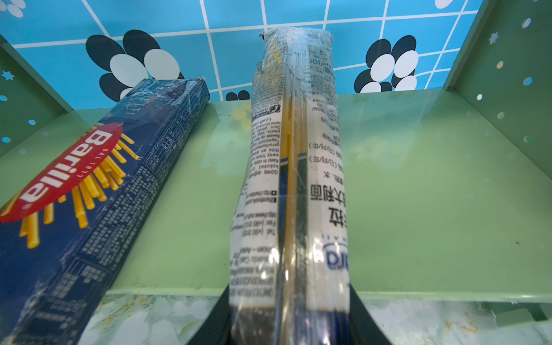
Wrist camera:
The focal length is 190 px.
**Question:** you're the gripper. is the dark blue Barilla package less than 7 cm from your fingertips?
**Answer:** No.

